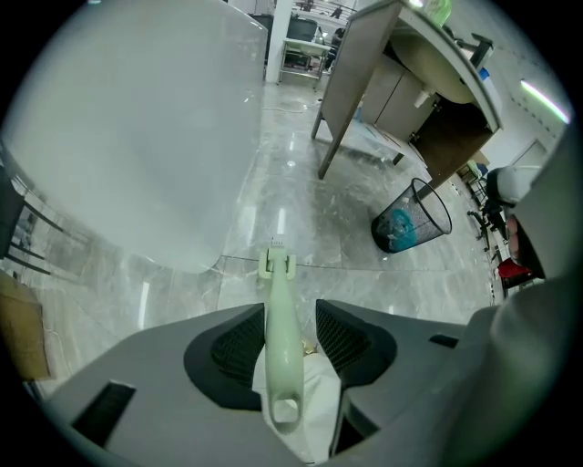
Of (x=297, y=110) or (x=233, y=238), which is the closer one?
(x=233, y=238)

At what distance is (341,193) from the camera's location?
2.080ft

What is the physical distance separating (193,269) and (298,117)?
1.296 meters

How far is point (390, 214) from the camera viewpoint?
1.568 feet

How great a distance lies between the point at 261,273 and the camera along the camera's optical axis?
330 mm

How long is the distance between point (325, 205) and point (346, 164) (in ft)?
1.287

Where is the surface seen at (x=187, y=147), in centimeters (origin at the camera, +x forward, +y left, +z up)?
(17.5, 17.4, 14.4)

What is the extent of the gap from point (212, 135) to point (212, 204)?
16.6 cm

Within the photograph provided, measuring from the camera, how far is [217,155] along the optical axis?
0.937 feet

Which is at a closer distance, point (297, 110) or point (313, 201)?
point (313, 201)

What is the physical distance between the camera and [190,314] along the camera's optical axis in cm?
33.4

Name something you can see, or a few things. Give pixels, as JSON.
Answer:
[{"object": "bathtub", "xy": [137, 137]}]

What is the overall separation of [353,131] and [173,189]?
0.770 metres

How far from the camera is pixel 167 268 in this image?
1.216 ft

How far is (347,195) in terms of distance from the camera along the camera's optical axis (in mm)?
637

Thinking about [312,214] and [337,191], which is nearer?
[312,214]

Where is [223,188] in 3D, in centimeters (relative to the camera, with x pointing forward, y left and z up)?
(37.0, 19.9, 13.2)

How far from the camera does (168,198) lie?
6.59 inches
